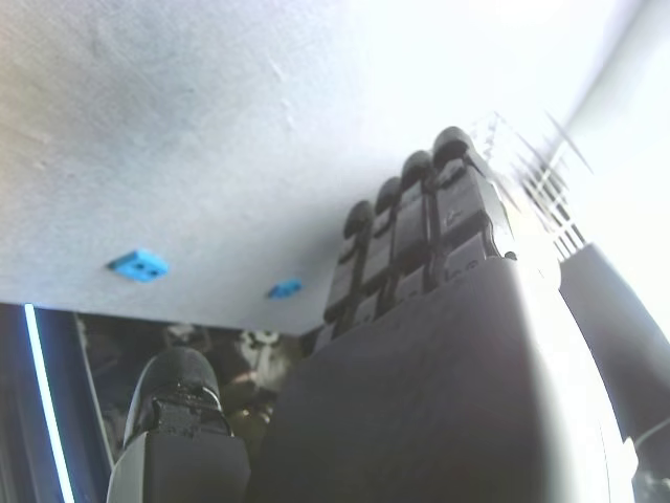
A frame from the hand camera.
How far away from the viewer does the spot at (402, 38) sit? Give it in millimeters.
228

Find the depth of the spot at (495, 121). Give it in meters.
0.391

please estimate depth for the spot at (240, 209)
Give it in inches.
12.2

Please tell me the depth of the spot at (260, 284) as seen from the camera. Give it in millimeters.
491

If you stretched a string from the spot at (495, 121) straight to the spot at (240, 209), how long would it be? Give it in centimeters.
29.7

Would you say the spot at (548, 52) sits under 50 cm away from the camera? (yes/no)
Yes.

